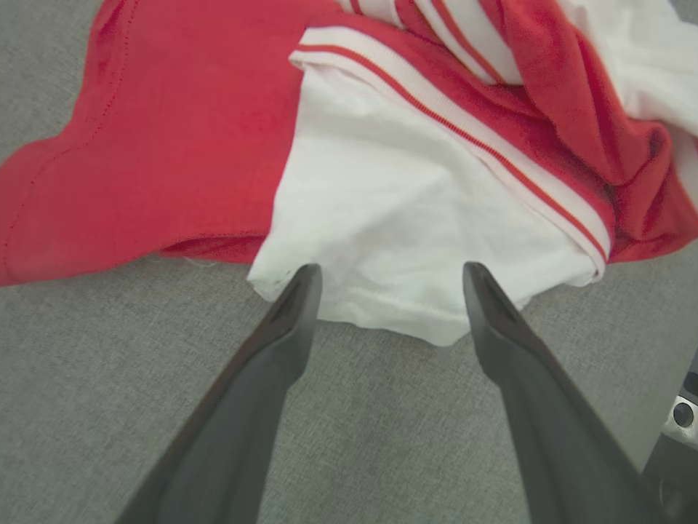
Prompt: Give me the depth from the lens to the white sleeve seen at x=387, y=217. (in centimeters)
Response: 12.8

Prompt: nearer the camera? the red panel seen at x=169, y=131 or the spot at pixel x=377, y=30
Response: spot at pixel x=377, y=30

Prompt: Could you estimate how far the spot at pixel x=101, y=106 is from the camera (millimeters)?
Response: 151

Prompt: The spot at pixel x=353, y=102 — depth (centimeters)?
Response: 12.2

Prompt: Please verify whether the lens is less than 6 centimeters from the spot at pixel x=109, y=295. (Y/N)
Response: N

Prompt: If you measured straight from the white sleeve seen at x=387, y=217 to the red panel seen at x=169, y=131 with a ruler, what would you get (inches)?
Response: 3.8

